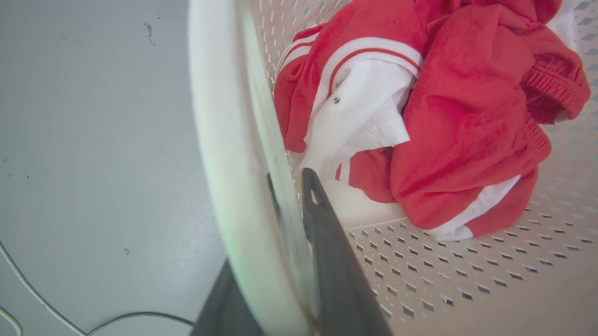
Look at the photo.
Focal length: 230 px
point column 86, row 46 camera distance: 38.2 cm
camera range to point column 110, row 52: 38.7 cm
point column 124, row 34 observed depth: 38.6 cm
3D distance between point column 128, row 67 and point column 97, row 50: 6.1 cm
